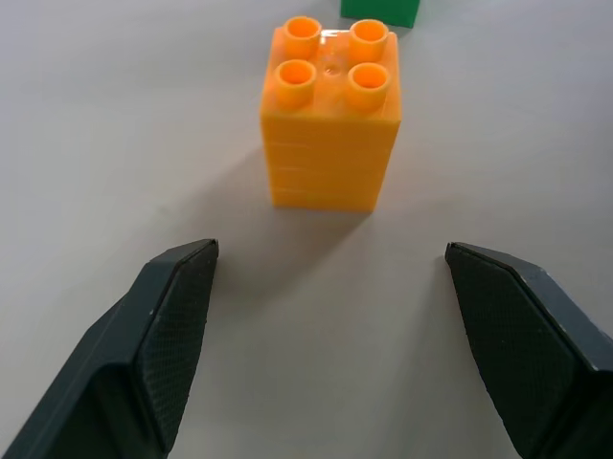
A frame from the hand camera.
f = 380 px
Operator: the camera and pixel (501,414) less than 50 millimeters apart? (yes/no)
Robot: no
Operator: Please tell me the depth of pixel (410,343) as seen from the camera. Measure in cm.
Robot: 9.2 centimeters
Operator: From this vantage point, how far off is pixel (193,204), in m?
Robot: 0.114 meters
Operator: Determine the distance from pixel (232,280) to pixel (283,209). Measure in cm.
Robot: 2.6 centimeters
